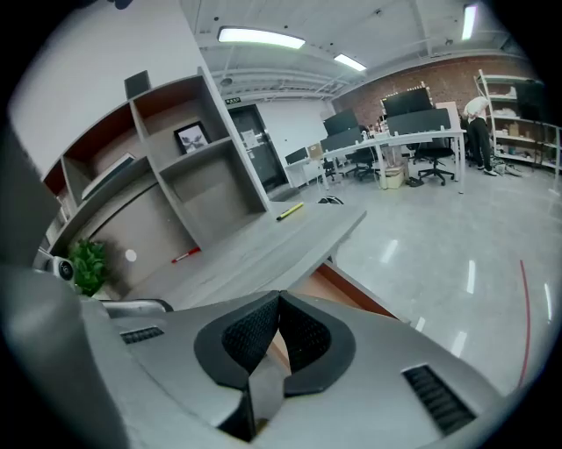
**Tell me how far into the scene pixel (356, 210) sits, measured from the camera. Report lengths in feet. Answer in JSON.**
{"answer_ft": 0.8}

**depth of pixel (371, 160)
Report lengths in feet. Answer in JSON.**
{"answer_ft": 7.0}

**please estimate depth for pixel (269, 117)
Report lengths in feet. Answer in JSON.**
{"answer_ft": 9.6}

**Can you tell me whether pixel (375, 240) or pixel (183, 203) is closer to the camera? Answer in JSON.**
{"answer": "pixel (183, 203)"}

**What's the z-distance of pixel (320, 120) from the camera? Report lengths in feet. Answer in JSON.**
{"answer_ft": 11.7}

